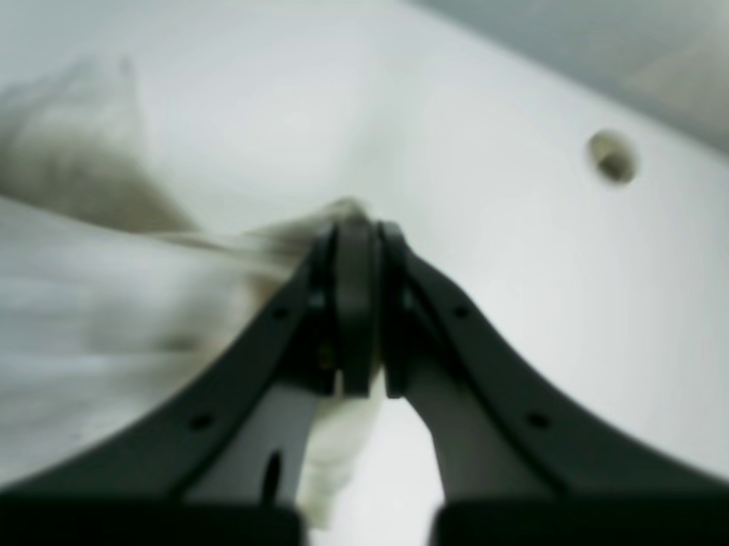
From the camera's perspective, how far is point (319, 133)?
38.4cm

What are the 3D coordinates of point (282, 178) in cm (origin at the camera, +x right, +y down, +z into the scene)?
(-7.1, -8.1, 36.0)

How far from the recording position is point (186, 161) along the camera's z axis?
0.341 metres

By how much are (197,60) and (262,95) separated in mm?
63

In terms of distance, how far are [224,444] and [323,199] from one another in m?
0.320

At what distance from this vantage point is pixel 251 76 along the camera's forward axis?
0.382 m

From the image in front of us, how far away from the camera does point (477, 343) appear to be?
7.5cm

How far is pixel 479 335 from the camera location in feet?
0.252

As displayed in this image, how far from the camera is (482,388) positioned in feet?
0.211

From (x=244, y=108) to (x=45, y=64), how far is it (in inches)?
6.29

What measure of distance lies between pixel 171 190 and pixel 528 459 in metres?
0.339

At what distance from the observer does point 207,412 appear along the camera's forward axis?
0.200 feet

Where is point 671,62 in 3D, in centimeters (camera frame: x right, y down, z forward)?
(36.3, -24.9, 48.2)

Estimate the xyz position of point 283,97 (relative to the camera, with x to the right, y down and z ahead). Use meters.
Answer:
(-0.074, -0.162, 0.385)

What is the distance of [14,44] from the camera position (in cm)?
34.2

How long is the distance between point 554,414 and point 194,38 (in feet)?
1.427

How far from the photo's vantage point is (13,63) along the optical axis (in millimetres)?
336

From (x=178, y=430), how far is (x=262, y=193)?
31.2cm
